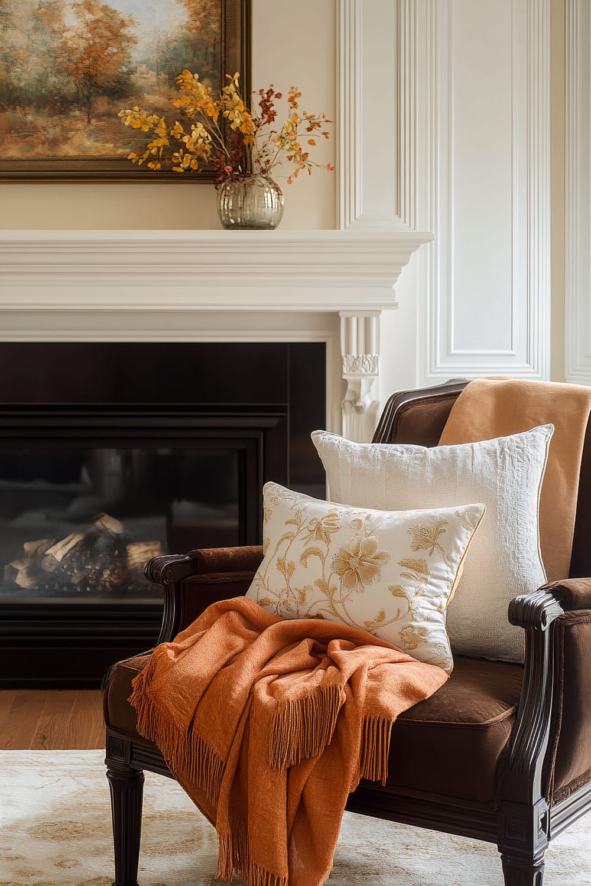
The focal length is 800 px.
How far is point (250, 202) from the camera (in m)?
2.57
